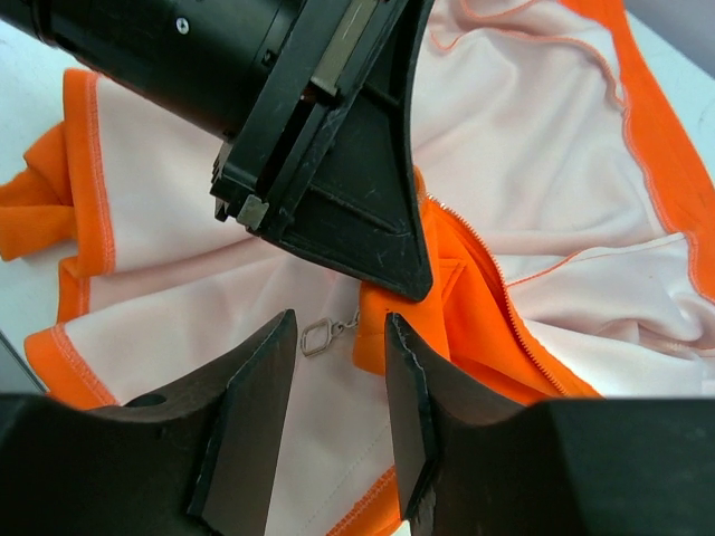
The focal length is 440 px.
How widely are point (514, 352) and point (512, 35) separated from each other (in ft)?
1.050

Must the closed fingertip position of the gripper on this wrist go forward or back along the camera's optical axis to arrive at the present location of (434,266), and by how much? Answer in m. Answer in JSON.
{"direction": "forward", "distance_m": 0.054}

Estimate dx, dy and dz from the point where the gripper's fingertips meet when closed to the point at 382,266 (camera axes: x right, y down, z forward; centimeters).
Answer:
(1.6, -2.0, 2.5)

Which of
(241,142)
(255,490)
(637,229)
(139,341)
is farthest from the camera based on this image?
(637,229)

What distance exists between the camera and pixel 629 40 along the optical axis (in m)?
0.470

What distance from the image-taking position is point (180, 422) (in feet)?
0.182

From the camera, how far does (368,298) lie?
185 mm

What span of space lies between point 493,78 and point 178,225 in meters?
0.328

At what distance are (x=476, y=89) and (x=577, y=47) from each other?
0.346 feet

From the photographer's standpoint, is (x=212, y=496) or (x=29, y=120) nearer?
(x=212, y=496)

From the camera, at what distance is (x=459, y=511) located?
2.42 inches

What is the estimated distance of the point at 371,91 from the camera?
145 mm

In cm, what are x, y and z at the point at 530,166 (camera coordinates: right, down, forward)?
(16.4, -10.3, 41.5)

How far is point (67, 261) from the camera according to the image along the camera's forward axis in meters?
0.300

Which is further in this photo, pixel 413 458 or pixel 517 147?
pixel 517 147

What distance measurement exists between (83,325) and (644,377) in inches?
14.20

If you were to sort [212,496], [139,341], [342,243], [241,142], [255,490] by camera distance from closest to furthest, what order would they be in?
1. [212,496]
2. [255,490]
3. [241,142]
4. [342,243]
5. [139,341]

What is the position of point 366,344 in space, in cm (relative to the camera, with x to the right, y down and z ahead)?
(0.4, 3.0, 18.7)

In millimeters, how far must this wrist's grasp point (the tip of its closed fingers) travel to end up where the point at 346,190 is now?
48

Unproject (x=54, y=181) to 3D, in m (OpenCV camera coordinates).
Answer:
(-0.213, -0.065, 0.303)

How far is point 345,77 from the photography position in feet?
0.414

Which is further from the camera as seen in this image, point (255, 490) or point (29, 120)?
point (29, 120)

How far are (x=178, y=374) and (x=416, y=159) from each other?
0.879 ft

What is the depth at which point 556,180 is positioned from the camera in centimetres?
41.4

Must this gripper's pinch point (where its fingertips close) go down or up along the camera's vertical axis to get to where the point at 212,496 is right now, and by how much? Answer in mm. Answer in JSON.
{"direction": "down", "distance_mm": 18}

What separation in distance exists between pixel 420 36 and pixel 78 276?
0.857 feet

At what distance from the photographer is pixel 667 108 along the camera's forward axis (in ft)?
1.478
